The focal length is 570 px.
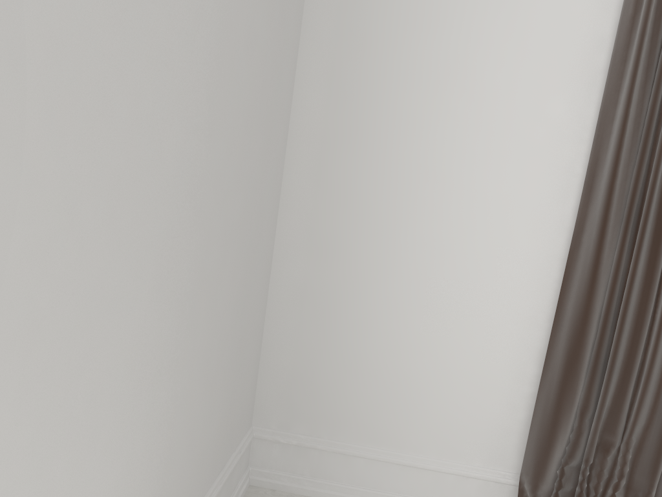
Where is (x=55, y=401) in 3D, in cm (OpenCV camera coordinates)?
(-37, 20, 76)

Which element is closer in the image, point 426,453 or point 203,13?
point 203,13

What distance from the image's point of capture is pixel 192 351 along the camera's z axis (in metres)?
1.29

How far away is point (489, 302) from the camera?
76.3 inches

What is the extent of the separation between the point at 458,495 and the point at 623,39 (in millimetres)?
1587

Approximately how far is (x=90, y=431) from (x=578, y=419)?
4.99 ft

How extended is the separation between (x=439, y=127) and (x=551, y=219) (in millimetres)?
475

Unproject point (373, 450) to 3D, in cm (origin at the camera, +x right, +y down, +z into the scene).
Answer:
(15, 71, 202)

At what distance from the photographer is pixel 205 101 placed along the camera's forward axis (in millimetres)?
1148

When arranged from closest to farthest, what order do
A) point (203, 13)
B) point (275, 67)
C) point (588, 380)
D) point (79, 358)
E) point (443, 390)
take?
1. point (79, 358)
2. point (203, 13)
3. point (275, 67)
4. point (588, 380)
5. point (443, 390)

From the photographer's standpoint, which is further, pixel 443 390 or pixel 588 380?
pixel 443 390

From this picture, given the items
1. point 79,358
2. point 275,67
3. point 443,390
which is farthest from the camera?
point 443,390

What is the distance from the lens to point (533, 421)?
74.9 inches

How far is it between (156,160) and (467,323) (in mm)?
1307

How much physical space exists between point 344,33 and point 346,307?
0.93 m

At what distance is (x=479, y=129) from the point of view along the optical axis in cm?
190

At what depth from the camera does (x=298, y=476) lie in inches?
80.9

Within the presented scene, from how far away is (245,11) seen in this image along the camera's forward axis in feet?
4.32

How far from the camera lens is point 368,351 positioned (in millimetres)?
2001

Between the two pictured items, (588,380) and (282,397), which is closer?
(588,380)

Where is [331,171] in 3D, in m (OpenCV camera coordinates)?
(0.00, -0.26, 1.97)

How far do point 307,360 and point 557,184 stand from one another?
3.40 ft

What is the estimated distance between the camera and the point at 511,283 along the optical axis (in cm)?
192
